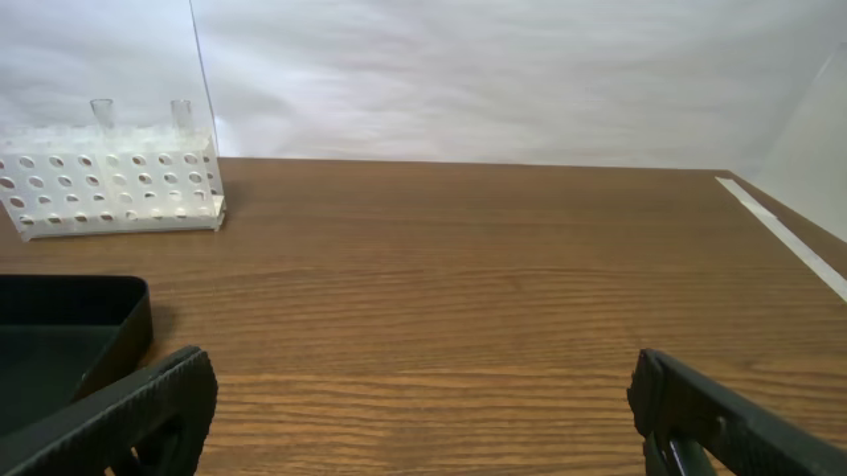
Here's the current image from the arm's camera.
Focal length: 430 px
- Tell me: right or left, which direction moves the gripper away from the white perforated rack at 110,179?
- right
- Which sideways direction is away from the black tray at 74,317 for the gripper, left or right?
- right
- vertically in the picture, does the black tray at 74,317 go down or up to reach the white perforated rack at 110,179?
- up
